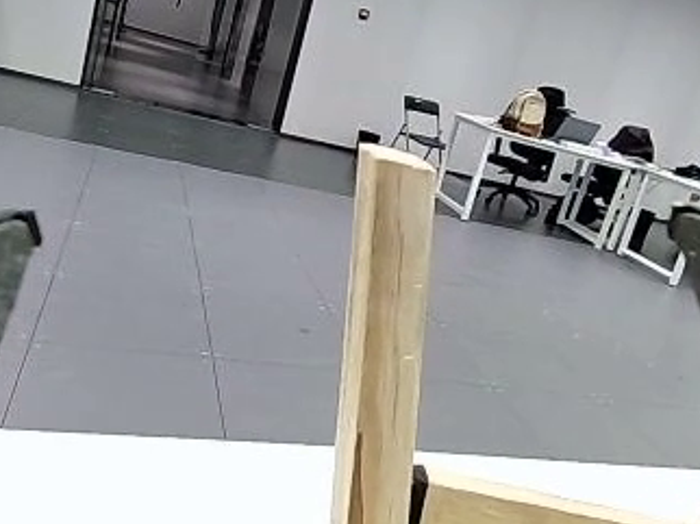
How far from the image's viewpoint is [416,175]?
0.169 m

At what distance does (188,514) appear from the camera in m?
0.433

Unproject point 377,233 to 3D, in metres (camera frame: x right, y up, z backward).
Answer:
(0.007, 0.008, -0.176)

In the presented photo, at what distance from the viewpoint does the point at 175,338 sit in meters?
1.931

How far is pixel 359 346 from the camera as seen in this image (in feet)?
0.616

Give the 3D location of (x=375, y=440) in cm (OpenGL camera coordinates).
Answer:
(0.7, -5.0, -19.2)

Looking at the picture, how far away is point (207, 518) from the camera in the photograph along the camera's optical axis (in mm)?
435

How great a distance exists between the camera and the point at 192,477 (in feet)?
1.527

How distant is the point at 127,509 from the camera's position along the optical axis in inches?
16.77

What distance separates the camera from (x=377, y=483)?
196 mm

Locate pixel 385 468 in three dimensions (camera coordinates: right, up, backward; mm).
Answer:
(11, -59, -194)

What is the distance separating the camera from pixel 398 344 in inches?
7.30
